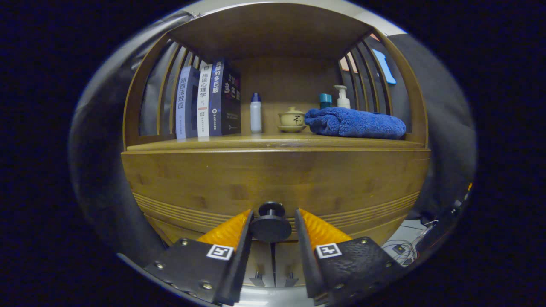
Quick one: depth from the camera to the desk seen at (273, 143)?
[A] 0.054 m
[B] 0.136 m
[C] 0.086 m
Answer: [B]
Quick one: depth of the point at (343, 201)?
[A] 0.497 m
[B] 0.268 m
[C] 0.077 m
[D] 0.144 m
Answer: [D]
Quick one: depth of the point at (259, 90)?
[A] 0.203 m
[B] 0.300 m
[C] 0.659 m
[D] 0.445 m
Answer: [D]
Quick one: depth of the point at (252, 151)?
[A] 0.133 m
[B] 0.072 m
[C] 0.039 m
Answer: [A]
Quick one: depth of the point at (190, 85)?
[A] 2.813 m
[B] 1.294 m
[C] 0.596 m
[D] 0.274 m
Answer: [D]
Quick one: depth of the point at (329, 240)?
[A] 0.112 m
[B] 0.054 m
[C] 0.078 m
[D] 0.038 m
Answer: [C]
